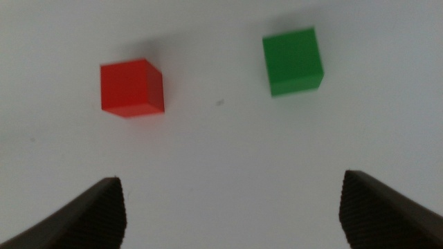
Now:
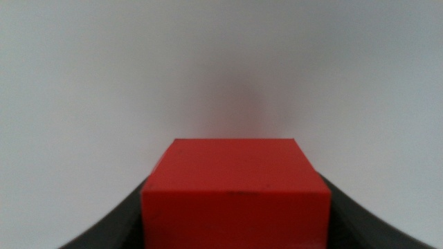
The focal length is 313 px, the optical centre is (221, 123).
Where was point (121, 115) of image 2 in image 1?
[84, 69]
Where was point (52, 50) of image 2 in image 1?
[62, 45]
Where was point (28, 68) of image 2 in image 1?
[52, 53]
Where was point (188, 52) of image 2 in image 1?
[111, 42]
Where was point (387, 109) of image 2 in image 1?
[188, 58]
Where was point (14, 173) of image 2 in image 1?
[39, 95]
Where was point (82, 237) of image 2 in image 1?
on the gripper
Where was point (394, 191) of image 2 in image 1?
[197, 94]
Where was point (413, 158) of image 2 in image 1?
[202, 78]
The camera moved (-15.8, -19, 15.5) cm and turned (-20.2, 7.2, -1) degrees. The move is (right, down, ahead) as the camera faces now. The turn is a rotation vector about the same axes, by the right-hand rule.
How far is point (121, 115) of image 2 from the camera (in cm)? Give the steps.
In image 1: (84, 69)
Lens distortion: small
Corrected for the turn = (84, 69) rotated by (20.2, -7.2, 1) degrees = (11, -71)
Parallax in y = -71 - 115 = -186 px
Pixels from centre = -71 - 123 = -194 px
Depth = (focal length * move down - pixels from centre * move ahead) / parallax = (313 * (-19) - (-194) * 15.5) / (-186) = (-5947 - (-3007)) / (-186) = -2940 / (-186) = 15.8 cm
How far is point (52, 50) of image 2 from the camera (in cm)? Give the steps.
In image 1: (62, 45)
Lens distortion: small
Corrected for the turn = (62, 45) rotated by (20.2, -7.2, 1) degrees = (-25, -108)
Parallax in y = -108 - 50 = -158 px
Pixels from centre = -108 - 123 = -231 px
Depth = (focal length * move down - pixels from centre * move ahead) / parallax = (313 * (-19) - (-231) * 15.5) / (-158) = (-5947 - (-3580.5)) / (-158) = -2366.5 / (-158) = 15.0 cm
